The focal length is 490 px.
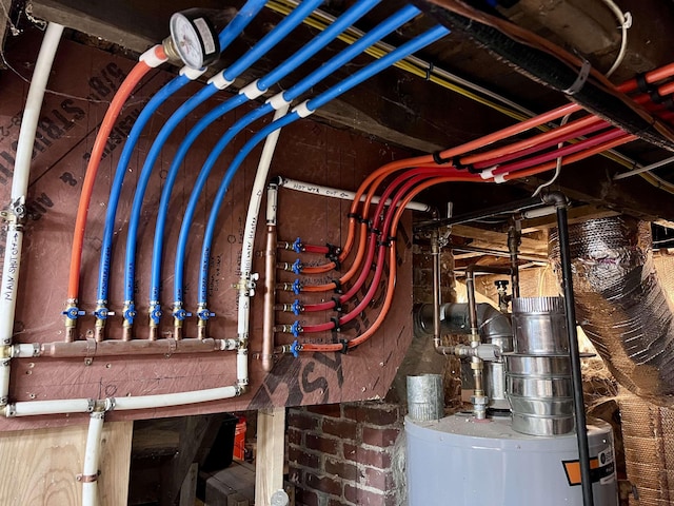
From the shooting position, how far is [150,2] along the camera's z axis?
0.84 metres

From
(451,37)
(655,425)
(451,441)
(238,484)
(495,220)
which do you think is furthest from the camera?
(655,425)

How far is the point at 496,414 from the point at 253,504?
129cm

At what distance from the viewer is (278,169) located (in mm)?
1309

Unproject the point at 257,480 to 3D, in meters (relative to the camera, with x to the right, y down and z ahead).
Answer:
(-0.22, 0.62, 1.34)

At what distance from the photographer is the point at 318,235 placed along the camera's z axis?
137cm

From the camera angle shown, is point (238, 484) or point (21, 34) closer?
point (21, 34)

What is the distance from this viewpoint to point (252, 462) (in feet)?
10.2

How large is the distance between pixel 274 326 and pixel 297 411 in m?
0.89

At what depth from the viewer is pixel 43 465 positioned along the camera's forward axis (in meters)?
0.94

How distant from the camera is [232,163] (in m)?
1.13

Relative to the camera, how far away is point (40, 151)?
958 mm

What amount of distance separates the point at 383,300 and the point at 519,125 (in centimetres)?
65

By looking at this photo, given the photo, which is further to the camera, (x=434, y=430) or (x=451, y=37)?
(x=434, y=430)

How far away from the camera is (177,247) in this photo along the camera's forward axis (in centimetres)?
109

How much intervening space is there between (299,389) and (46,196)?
73 centimetres

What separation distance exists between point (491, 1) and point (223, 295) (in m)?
0.83

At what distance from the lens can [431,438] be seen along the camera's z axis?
133 cm

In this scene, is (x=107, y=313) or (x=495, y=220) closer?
(x=107, y=313)

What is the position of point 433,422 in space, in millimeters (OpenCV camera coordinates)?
(280, 491, 1425)

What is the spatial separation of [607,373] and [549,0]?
3065 mm

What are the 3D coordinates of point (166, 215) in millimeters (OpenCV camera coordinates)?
(-375, -82, 1081)

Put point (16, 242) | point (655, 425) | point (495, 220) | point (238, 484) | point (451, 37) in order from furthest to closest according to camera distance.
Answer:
point (655, 425), point (238, 484), point (495, 220), point (451, 37), point (16, 242)
